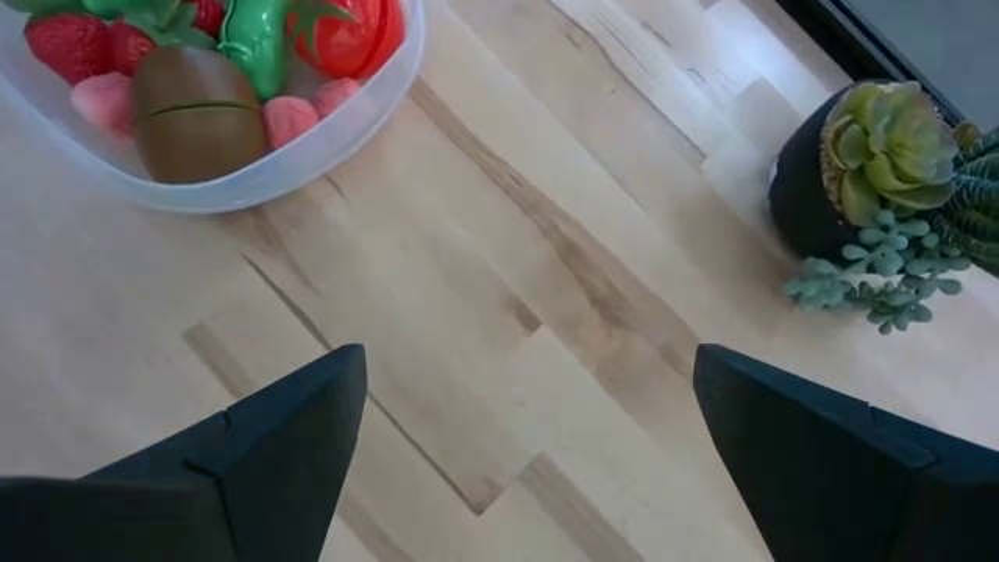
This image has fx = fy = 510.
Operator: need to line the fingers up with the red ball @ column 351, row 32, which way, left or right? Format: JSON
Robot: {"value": "left"}
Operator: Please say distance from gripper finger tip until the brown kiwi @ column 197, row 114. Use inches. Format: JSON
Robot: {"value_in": 7.5}
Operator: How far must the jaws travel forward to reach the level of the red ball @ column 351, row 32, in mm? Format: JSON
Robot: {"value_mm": 158}
